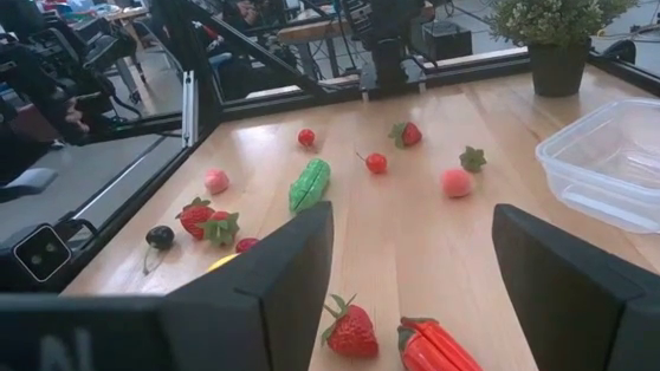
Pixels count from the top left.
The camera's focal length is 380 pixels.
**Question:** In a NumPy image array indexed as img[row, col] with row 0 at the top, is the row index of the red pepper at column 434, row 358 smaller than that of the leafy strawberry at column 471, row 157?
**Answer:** no

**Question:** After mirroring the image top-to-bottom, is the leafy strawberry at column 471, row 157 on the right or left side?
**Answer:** right

